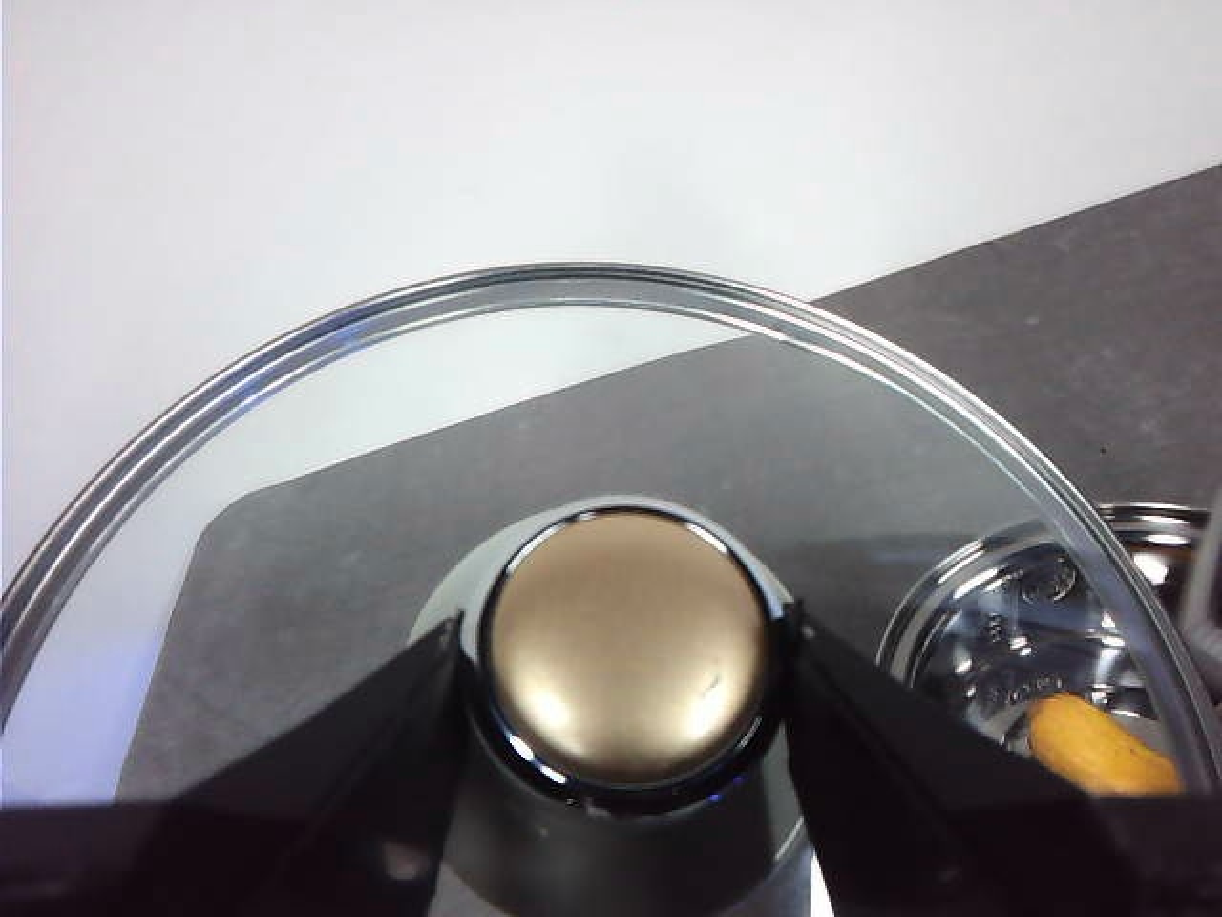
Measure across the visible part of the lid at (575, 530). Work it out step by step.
True size ≈ 19.8 cm
Edges: (46, 538), (1104, 523)
Apparent size = √((1104 − 46)² + (538 − 523)²) = 1058 px
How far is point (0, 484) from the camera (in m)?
0.823
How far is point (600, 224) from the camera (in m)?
0.764
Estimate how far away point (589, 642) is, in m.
0.107
